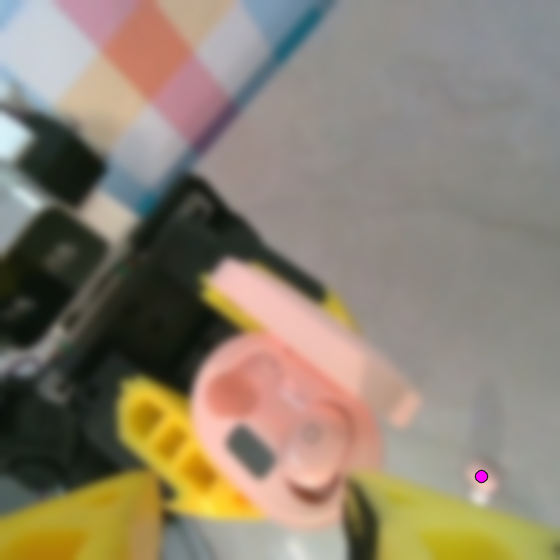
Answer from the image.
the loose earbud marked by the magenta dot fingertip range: 11 in
